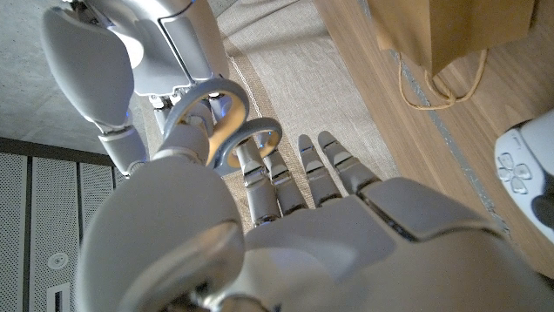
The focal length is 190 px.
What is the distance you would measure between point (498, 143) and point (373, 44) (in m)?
0.30

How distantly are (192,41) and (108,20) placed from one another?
0.182ft

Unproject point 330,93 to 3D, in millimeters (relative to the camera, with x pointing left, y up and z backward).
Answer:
(-165, 177, -610)

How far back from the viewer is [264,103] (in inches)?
26.60

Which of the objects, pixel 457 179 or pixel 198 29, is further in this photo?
pixel 457 179

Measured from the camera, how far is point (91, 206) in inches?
44.07

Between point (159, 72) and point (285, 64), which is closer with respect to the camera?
point (159, 72)

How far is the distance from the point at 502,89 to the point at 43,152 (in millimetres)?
1705

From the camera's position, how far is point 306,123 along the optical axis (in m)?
0.62

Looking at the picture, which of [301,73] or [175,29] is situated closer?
[175,29]

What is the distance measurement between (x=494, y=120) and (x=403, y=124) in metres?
0.20

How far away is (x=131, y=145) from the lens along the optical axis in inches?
5.43

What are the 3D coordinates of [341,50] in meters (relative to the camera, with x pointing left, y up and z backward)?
(-0.190, 0.291, -0.594)

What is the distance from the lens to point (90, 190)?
3.758 ft

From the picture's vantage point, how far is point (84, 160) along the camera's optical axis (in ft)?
3.88

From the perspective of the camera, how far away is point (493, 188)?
0.23 meters

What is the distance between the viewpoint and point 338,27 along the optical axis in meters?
0.54
